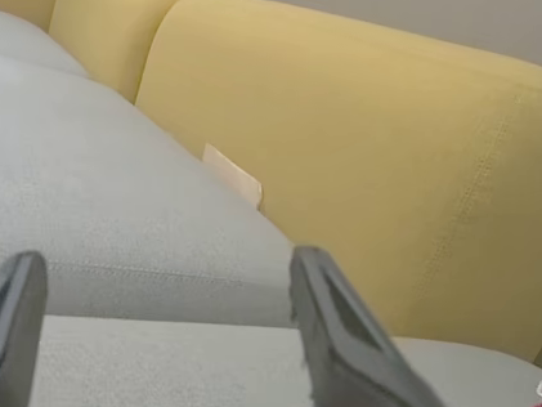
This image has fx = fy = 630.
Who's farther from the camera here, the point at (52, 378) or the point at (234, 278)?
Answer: The point at (234, 278).
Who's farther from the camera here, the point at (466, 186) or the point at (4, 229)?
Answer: The point at (466, 186).
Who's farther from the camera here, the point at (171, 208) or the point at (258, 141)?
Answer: The point at (258, 141).
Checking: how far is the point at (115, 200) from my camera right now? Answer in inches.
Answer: 30.1 inches.
